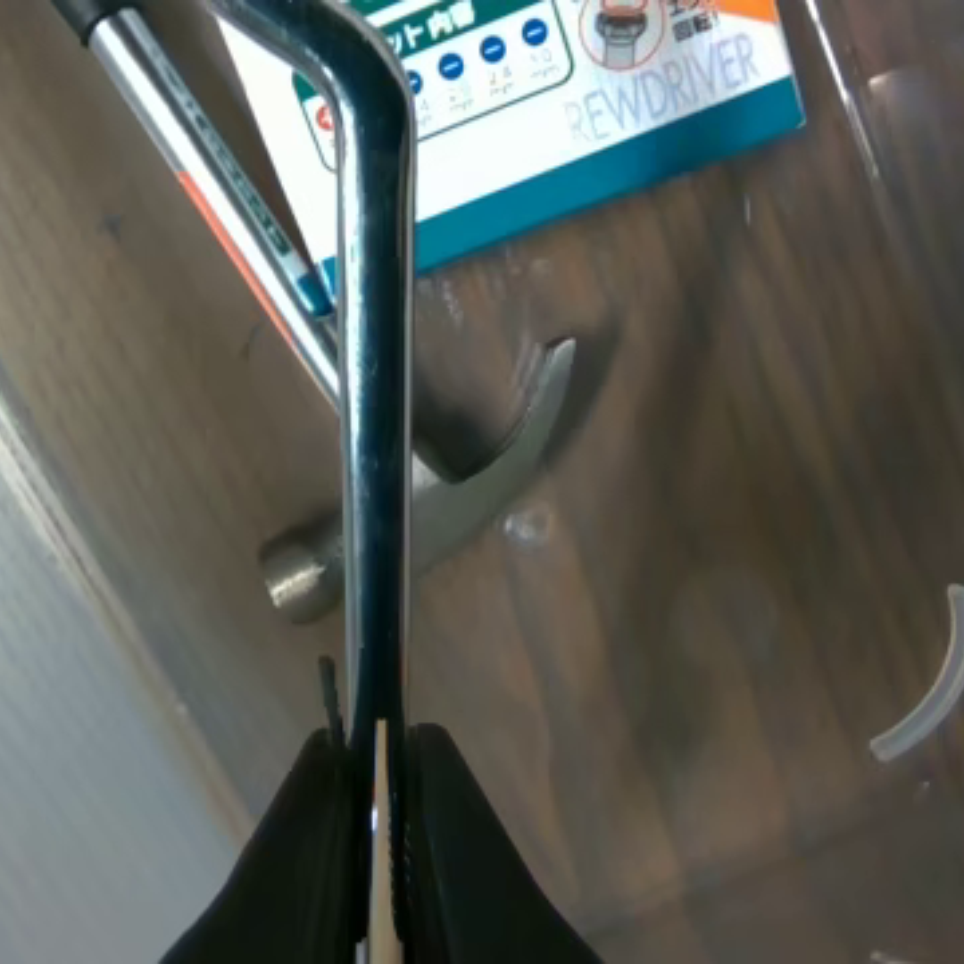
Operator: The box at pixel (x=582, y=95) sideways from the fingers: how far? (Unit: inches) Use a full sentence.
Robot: Laterally, the box at pixel (x=582, y=95) lies away from the gripper tips by 1.3 in to the right.
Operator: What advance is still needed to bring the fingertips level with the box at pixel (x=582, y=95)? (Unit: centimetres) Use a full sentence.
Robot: The fingertips would draw even with the box at pixel (x=582, y=95) after a forward move of 8.2 cm.
